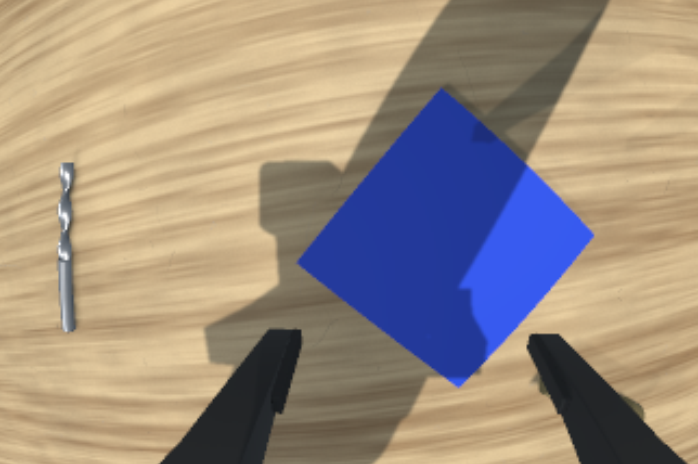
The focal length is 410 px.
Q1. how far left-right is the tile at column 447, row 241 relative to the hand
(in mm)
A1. right: 20

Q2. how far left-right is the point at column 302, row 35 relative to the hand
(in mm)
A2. left: 47

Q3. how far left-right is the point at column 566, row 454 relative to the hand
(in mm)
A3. right: 106

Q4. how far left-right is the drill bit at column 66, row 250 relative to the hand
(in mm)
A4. left: 183

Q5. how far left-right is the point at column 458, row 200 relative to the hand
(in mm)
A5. right: 24

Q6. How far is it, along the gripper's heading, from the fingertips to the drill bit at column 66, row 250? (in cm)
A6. 7.3

